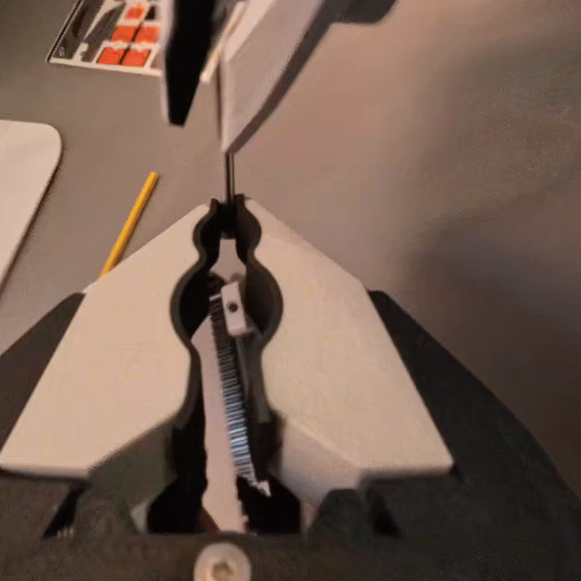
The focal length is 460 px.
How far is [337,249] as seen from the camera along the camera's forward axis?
20.8 centimetres

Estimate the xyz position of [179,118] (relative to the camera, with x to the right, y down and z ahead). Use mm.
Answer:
(-35, -53, 135)

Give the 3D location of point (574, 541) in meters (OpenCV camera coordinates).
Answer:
(0.033, 0.029, 0.064)

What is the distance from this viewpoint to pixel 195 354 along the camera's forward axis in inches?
3.16

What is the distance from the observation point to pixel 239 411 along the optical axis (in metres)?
0.189

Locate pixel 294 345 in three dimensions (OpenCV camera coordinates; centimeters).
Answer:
(0.0, 0.9, 8.4)

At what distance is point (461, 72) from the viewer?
0.212 m

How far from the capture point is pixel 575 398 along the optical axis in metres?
0.171

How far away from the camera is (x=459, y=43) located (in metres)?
0.217

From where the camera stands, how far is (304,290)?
0.097 meters

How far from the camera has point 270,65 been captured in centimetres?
11.0

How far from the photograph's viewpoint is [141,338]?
8.2 cm
